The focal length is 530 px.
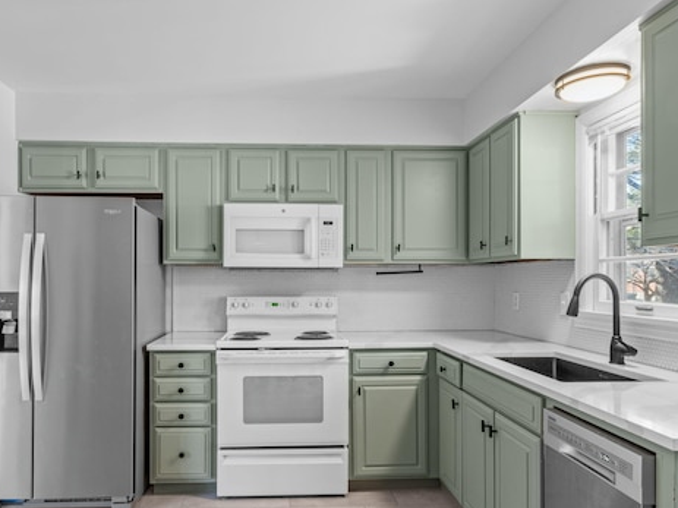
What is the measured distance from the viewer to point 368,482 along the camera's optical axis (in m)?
3.16

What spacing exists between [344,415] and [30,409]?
1709 millimetres

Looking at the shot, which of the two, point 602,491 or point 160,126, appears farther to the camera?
point 160,126

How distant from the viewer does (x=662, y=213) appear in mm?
1818

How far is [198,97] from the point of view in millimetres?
3475

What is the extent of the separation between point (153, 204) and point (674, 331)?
3.08 metres

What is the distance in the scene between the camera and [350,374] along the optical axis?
3.16 meters

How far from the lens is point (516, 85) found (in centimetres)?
289

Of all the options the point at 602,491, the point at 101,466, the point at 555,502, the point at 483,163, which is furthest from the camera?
the point at 483,163

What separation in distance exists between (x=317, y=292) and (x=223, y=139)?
48.0 inches

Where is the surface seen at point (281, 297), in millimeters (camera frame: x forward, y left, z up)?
(3635, 395, -303)

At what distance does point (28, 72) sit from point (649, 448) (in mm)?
3429

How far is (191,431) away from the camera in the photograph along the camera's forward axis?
120 inches

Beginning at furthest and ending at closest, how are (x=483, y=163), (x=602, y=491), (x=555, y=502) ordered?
(x=483, y=163) > (x=555, y=502) > (x=602, y=491)

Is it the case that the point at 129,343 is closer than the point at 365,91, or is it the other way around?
the point at 129,343

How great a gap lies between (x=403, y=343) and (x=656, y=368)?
1.30 meters

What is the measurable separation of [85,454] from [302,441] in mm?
1177

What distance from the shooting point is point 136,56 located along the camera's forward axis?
2.86 metres

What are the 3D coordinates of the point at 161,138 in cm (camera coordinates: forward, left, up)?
(344, 115, 75)

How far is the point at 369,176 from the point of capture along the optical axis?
11.8 feet

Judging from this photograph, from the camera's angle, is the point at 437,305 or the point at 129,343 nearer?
the point at 129,343

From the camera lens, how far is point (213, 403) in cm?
307

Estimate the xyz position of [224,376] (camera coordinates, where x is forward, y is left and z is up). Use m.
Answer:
(3.01, 0.66, -0.71)
